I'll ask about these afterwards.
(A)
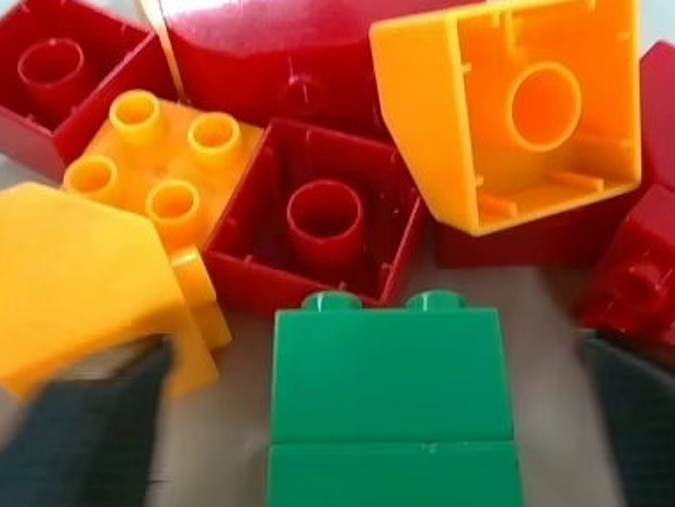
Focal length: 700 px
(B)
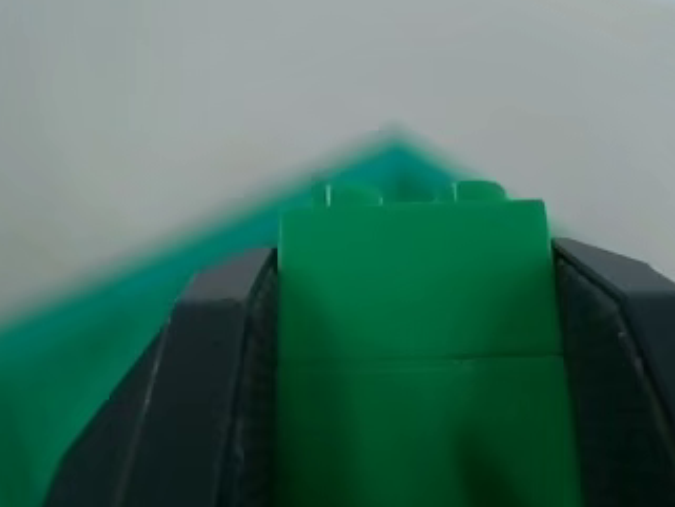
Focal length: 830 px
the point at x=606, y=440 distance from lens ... 0.075 m
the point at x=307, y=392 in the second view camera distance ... 0.088 m
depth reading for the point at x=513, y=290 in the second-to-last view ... 0.127 m
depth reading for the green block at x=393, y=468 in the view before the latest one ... 0.089 m
